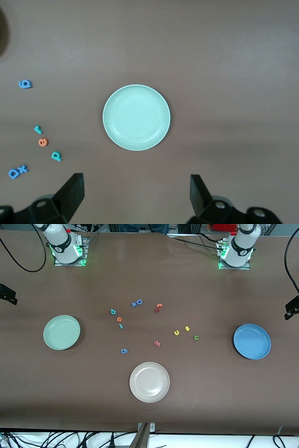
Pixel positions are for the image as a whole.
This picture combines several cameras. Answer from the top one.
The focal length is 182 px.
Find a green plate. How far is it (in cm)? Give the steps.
Position in the image: (136, 117)
Edge pixels: (102, 117), (170, 117)
Size in the image = 170 − 102 = 68 px
Actual size ≈ 20.1 cm
Depth = focal length × actual size ÷ size in the image = 182 × 20.1 ÷ 68 = 53.8 cm
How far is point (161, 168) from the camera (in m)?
0.58
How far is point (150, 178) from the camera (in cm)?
59.0
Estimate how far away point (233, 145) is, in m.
0.57
